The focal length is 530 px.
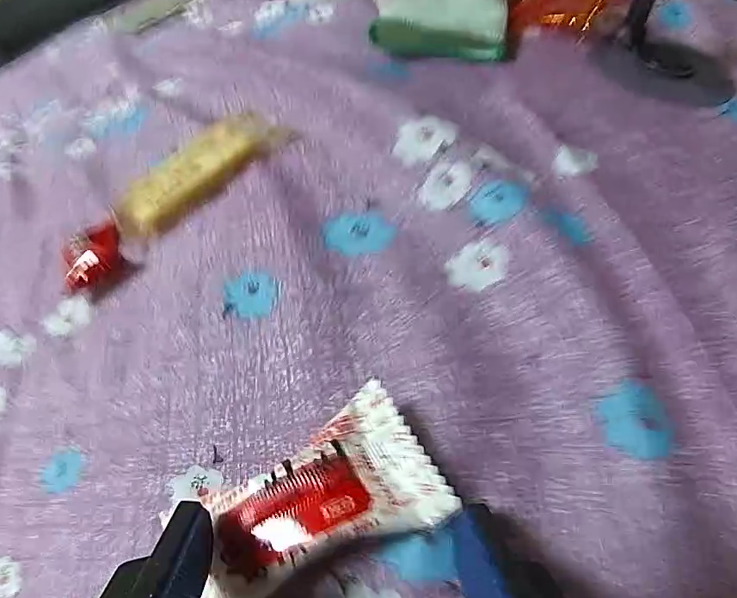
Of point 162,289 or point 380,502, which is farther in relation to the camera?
point 162,289

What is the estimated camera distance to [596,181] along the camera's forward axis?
0.592ft

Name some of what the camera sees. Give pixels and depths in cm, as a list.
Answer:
- small red packet (94, 256): 20.4 cm
- yellow bar (193, 174): 22.6 cm
- white glove (442, 3): 26.2 cm
- red-and-white packet (330, 497): 11.6 cm
- phone stand (666, 58): 22.9 cm

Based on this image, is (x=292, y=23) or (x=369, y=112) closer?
(x=369, y=112)

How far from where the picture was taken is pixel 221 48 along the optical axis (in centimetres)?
33.5

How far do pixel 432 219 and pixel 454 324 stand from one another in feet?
0.147

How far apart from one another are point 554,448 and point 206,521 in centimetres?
8.7

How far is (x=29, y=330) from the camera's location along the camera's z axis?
0.665 feet

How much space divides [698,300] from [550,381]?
59 millimetres

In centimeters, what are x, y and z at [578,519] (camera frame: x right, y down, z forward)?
(5.2, 5.1, 11.2)

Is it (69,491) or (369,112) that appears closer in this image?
(69,491)

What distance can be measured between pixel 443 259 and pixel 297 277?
0.165 ft

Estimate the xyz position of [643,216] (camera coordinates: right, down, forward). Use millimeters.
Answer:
(96, -31, 167)

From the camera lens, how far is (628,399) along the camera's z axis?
127mm

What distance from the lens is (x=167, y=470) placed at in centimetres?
14.5

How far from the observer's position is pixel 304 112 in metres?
0.244

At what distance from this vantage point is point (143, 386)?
0.548 ft

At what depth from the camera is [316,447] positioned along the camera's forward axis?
5.00 inches
